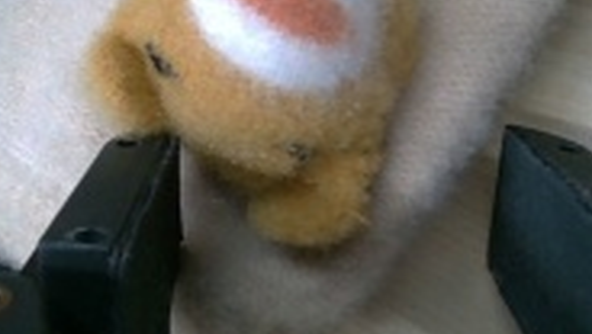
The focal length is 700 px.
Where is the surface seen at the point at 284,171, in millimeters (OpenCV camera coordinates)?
(-2, 1, 101)

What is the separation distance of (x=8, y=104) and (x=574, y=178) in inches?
3.75

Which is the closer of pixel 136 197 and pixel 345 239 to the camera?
pixel 136 197

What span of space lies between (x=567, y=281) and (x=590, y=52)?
0.159 ft

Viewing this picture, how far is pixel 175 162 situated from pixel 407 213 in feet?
0.120

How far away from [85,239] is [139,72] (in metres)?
0.042

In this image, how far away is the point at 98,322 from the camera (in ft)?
0.228

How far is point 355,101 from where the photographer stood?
0.096 m

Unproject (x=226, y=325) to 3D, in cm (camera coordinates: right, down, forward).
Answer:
(-1.1, 2.6, 11.4)

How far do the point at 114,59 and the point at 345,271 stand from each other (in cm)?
5.0

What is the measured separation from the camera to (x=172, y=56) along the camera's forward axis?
3.79 inches

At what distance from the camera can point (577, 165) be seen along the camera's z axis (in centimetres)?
8.1

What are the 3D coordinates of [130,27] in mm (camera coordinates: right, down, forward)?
(-25, -21, 103)

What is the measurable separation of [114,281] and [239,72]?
36mm

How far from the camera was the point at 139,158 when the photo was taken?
0.088 metres

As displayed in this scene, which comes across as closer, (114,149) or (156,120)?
(114,149)

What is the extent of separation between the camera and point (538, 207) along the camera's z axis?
0.272 ft

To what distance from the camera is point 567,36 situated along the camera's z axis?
113mm

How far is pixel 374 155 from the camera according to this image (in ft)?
0.340

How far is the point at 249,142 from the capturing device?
9.7cm
